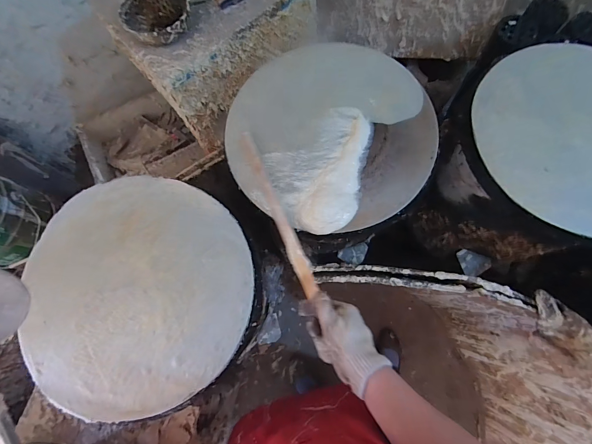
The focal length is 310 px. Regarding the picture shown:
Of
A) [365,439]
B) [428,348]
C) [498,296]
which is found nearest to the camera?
[365,439]

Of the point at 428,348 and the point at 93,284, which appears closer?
the point at 93,284

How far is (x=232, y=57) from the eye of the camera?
2.326 feet

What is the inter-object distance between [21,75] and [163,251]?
3.427 ft

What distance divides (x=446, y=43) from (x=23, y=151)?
1.609 metres

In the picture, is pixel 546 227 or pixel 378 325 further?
pixel 378 325

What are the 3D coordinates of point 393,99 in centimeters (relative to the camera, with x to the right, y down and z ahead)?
(18.0, -22.6, 56.8)

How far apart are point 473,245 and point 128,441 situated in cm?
89.7

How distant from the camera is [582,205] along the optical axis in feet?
1.680

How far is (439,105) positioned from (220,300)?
111.8 cm

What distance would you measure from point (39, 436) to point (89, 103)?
3.857 ft

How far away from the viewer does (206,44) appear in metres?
0.663

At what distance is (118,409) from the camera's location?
1.536 feet

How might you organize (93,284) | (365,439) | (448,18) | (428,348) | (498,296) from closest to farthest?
1. (365,439)
2. (93,284)
3. (498,296)
4. (448,18)
5. (428,348)

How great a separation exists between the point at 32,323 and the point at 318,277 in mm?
481

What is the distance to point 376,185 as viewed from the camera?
0.537 metres

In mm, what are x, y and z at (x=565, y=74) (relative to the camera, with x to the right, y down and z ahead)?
(513, -282, 585)

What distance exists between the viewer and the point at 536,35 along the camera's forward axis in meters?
0.799

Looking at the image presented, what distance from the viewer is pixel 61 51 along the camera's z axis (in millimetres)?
1089

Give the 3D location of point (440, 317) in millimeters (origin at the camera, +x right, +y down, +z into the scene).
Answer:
(591, 394, 1262)

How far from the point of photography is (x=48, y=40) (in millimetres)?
1036

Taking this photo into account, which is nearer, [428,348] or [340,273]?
[340,273]

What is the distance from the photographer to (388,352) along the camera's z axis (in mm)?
1214
